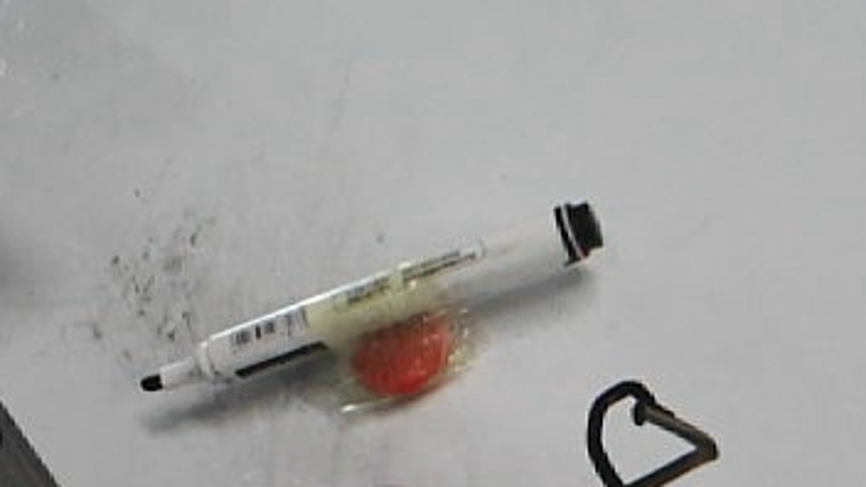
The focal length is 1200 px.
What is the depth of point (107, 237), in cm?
41.8
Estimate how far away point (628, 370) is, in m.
0.30
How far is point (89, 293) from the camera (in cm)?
40.6
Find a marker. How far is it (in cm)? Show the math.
Pixel: (505, 261)
Opposite edges: (148, 390), (598, 224)
Apparent size = sqrt((598 - 148)^2 + (390 - 224)^2) = 480 px
Physical size ≈ 13.6 cm
Distance = focal length * physical size / apparent size = 1200 * 13.6 / 480 = 34.0 cm
